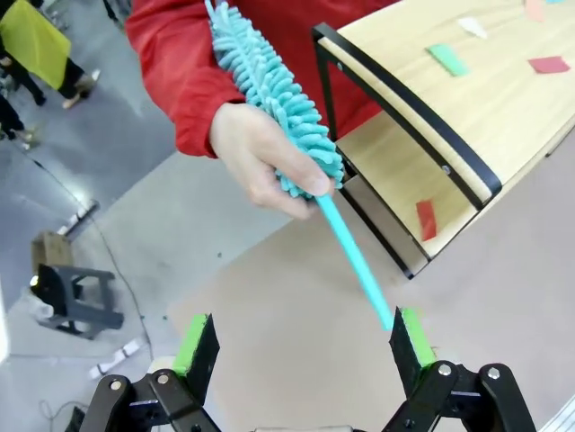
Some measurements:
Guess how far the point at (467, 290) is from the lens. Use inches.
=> Depth: 18.9 inches.
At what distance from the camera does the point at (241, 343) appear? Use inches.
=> 20.9 inches or so.
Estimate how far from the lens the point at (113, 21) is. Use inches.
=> Approximately 103.0 inches.
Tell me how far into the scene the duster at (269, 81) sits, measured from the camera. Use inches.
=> The depth is 10.5 inches.
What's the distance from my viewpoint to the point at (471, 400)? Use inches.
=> It's roughly 3.3 inches from the lens.
